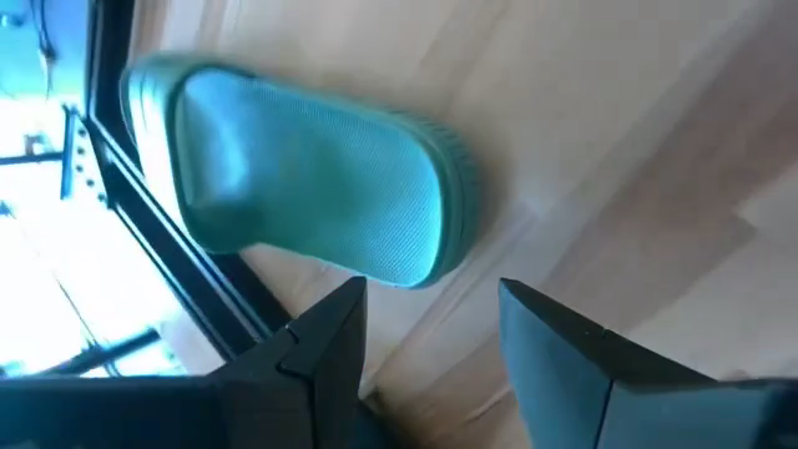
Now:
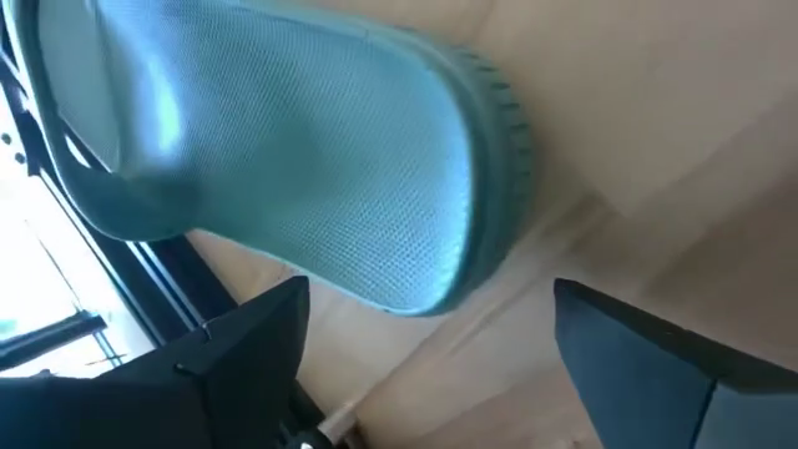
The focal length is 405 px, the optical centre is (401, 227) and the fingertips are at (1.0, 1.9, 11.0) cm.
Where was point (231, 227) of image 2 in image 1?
[286, 240]
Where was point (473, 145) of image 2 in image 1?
[443, 184]
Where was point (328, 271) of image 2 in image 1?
[353, 264]
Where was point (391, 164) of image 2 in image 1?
[392, 193]
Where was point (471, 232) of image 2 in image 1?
[443, 237]
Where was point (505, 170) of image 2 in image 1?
[463, 194]
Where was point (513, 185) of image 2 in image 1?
[468, 203]
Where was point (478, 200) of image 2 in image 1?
[446, 212]
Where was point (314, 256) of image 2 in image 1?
[344, 255]
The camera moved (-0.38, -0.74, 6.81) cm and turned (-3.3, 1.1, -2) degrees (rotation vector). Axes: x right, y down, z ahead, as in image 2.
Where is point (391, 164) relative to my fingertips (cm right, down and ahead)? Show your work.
In image 1: (392, 193)
Lens distortion: small
Corrected for the turn = (392, 193) rotated by (3.3, -1.1, 2) degrees = (386, 169)
Parallax in x = 386 - 391 = -5 px, too small to triangulate
Estimated depth ≈ 11.3 cm
Right of the camera = (x - centre x) × depth / focal length = (391 - 401) × 11.3 / 405 = -0.3 cm
Down from the camera = (y - centre y) × depth / focal length = (164 - 227) × 11.3 / 405 = -1.8 cm
From the fingertips = (right, down, depth) - fingertips = (-0.3, -1.8, 11.3) - (1.0, 1.9, 11.0) = (-1.3, -3.7, 0.3) cm
Would closing now pinch that exact spot? no
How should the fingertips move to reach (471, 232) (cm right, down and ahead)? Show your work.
In image 1: (443, 237)
Lens distortion: small
Corrected for the turn = (443, 237) rotated by (3.3, -1.1, 2) degrees = (435, 215)
Parallax in x = 435 - 471 = -36 px
Pixels from centre = 435 - 401 = 34 px
Depth = (focal length × move right - pixels from centre × move ahead) / parallax = (405 × (-0.38) - 34 × 6.81) / (-36) = (-153.9 - 231.54) / (-36) = -385.44 / (-36) = 10.7 cm
Right of the camera = (x - centre x) × depth / focal length = (471 - 401) × 10.7 / 405 = 1.8 cm
Down from the camera = (y - centre y) × depth / focal length = (232 - 227) × 10.7 / 405 = 0.1 cm
From the fingertips = (right, down, depth) - fingertips = (1.8, 0.1, 10.7) - (1.0, 1.9, 11.0) = (0.8, -1.8, -0.3) cm
Would closing now pinch that exact spot? maybe
